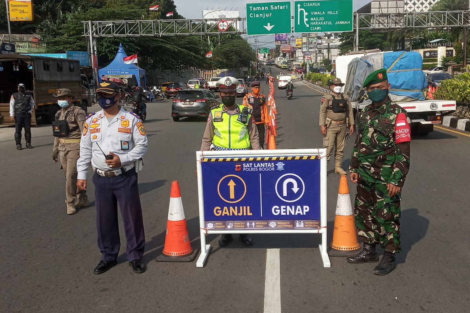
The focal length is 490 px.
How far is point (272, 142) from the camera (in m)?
9.680
